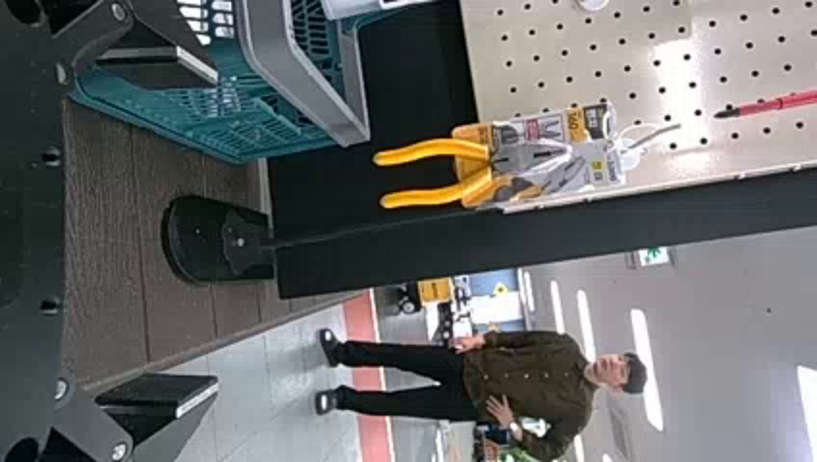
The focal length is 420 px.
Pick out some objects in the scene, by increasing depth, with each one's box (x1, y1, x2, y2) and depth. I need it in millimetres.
yellow handled pliers: [374, 139, 493, 210]; 347 mm
teal plastic basket: [71, 0, 343, 164]; 349 mm
black stand base: [162, 196, 274, 283]; 372 mm
white pegboard: [461, 0, 817, 198]; 418 mm

